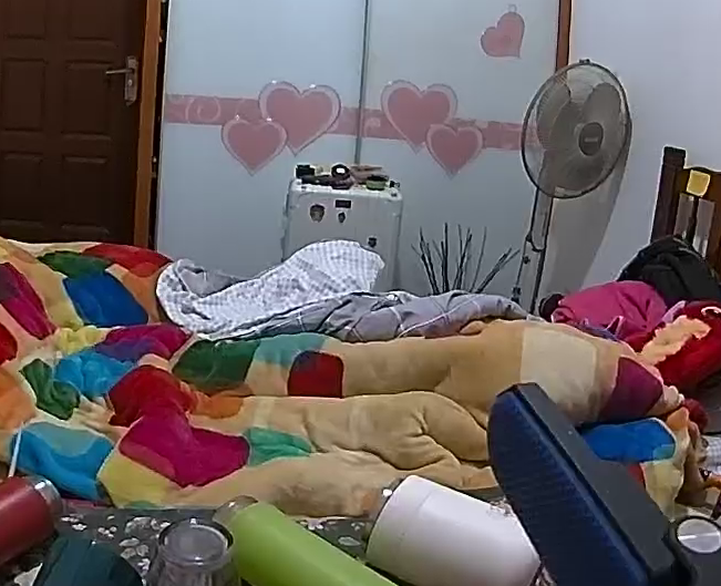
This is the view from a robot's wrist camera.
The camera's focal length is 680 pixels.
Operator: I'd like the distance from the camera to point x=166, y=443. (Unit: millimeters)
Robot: 788
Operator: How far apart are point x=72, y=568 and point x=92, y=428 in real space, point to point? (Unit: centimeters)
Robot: 48.5
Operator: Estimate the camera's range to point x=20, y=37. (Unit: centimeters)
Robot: 251.5
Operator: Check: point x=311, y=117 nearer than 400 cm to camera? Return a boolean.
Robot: true
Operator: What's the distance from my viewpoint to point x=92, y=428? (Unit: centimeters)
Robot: 85.9
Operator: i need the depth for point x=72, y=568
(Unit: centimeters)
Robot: 40.5
